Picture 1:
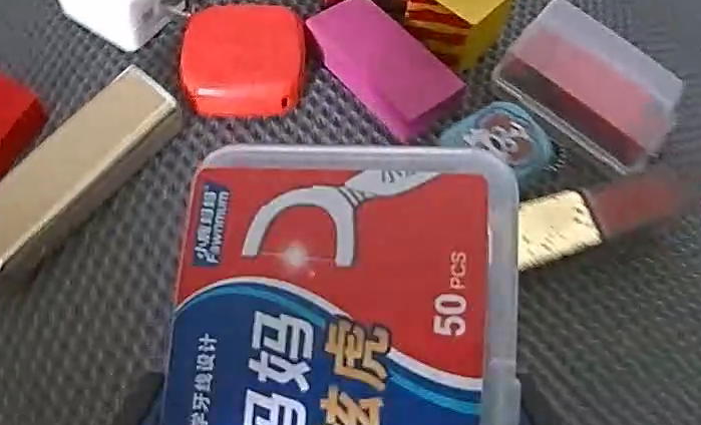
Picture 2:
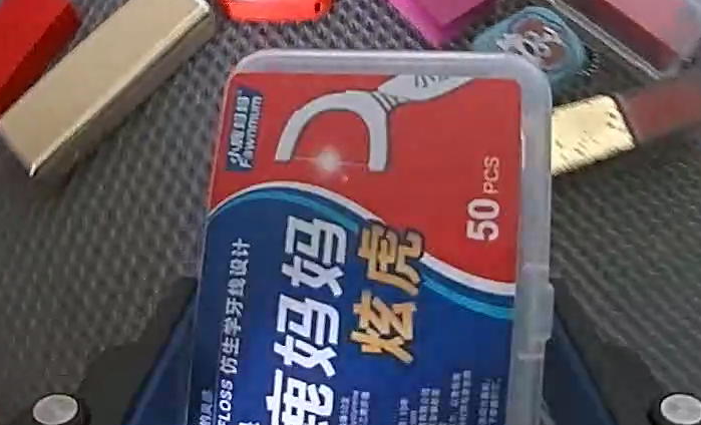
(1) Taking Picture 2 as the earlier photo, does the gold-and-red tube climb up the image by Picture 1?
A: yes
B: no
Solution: B
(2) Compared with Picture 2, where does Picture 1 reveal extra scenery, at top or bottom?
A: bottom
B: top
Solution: B
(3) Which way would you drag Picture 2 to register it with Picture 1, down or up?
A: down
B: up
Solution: A
